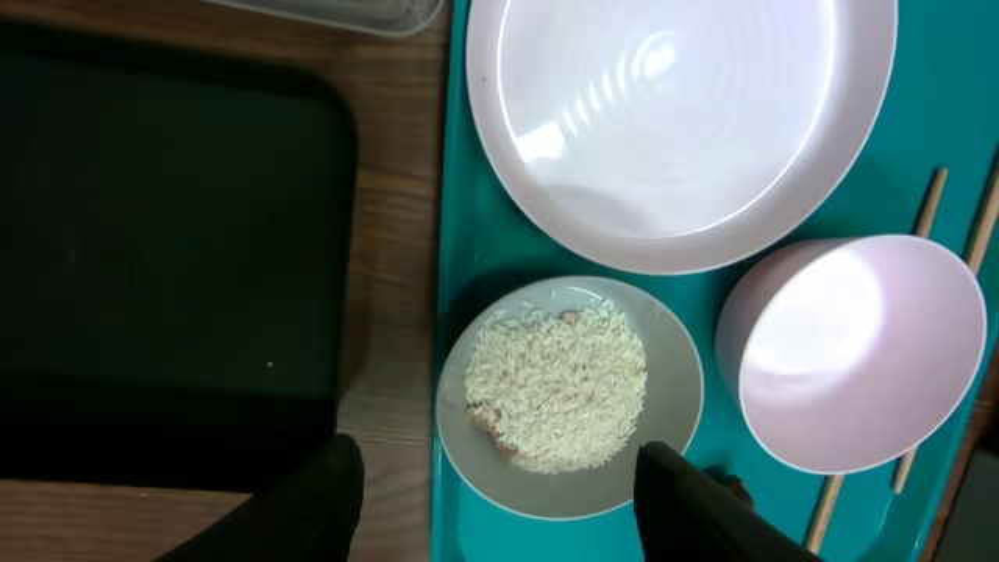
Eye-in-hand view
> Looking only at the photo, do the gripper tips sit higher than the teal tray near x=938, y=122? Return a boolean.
false
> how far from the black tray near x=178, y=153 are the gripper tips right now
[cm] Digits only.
21
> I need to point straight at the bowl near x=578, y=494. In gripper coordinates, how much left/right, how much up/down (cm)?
right by 4 and down by 13
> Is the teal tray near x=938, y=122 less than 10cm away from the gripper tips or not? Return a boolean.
false
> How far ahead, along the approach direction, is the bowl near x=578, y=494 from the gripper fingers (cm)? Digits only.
11
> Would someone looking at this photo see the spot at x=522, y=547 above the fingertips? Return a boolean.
false
